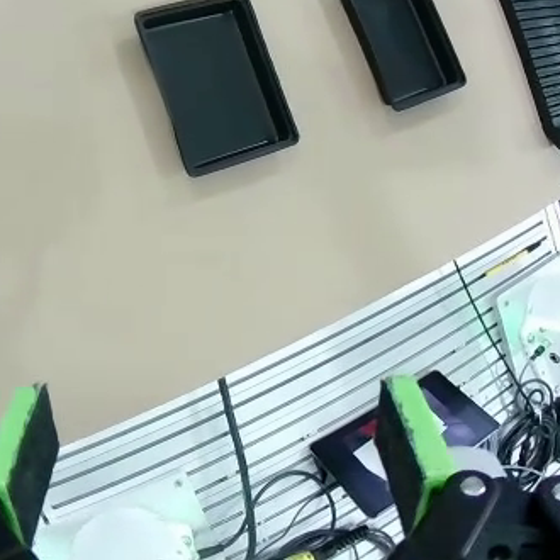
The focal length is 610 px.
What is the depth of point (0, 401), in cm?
56.9
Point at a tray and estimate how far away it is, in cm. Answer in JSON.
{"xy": [209, 60], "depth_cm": 68.5}
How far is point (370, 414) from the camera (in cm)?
84.8
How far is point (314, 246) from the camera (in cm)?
70.3
